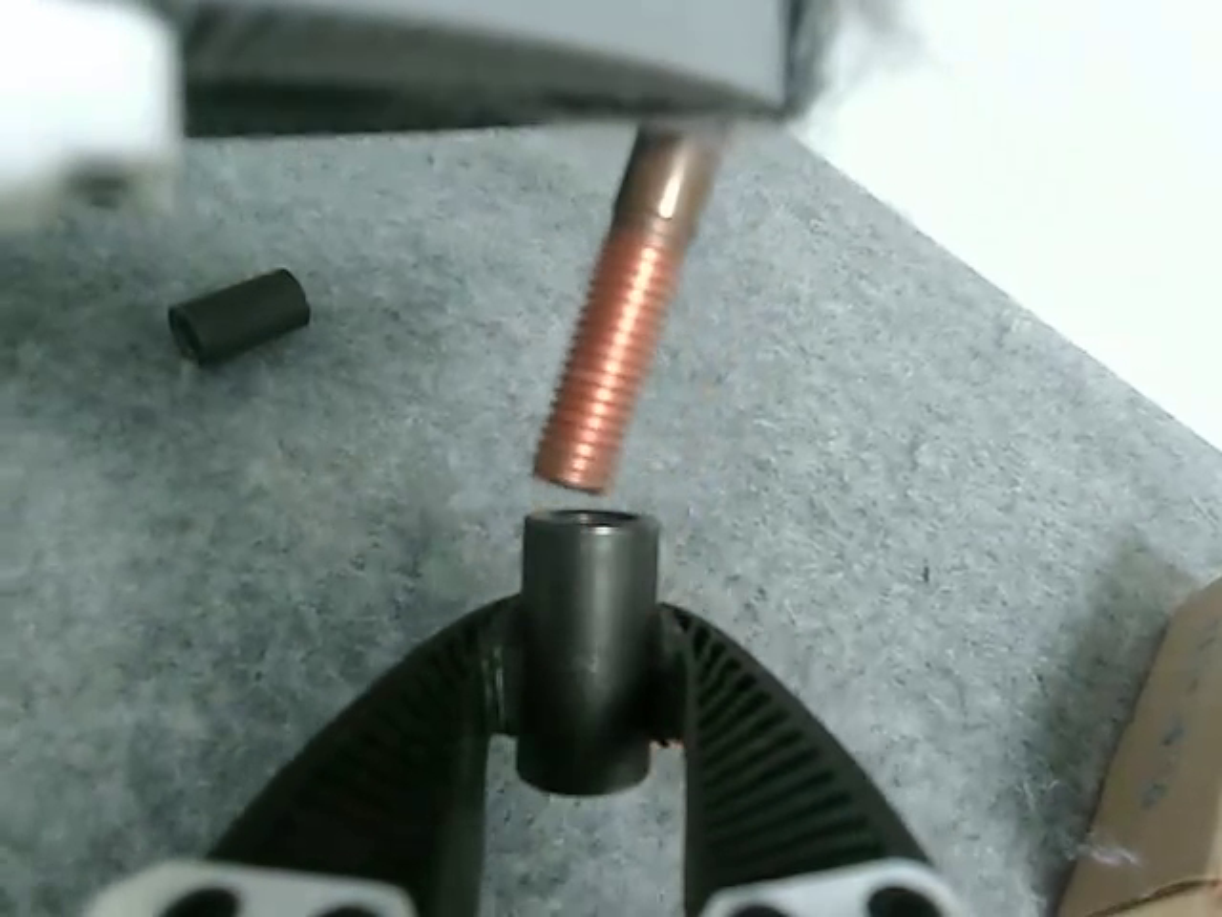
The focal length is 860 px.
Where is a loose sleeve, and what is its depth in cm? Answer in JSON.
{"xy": [237, 318], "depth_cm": 23.3}
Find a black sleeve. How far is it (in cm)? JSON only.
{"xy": [587, 642], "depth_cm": 11.2}
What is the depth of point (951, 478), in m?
0.315
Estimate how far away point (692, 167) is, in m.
0.091
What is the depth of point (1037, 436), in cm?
35.3
